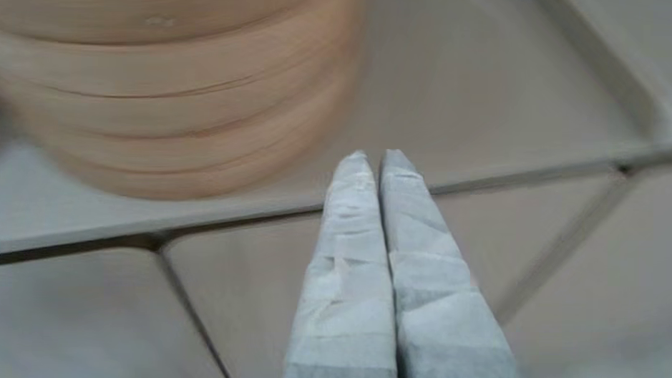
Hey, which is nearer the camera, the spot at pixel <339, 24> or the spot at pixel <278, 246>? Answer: the spot at pixel <339, 24>
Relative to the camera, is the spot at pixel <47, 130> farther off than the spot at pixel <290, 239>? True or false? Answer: false
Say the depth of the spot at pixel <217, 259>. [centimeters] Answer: 39.5 cm
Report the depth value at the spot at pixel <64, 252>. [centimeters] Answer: 35.3 cm
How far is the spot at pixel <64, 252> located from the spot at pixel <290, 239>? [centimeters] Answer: 17.5 cm
